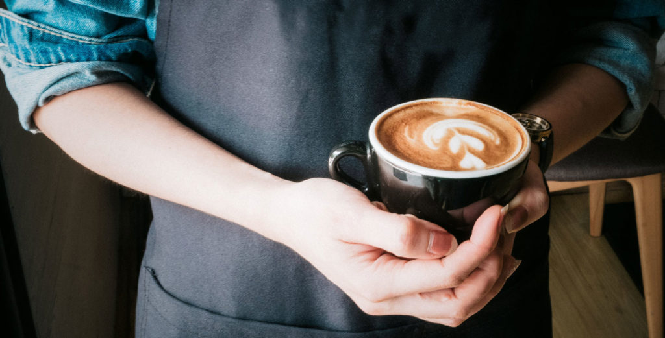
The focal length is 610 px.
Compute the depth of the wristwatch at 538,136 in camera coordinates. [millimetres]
The camera is 431 mm from the wristwatch at 538,136.
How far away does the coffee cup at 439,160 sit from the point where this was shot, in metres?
Maybe 0.377 m.
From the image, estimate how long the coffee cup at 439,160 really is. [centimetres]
That's around 12.4 cm.
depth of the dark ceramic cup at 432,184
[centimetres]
Maybe 35.5 cm.
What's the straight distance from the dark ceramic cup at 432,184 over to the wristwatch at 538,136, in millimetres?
Around 121 mm, point to point.
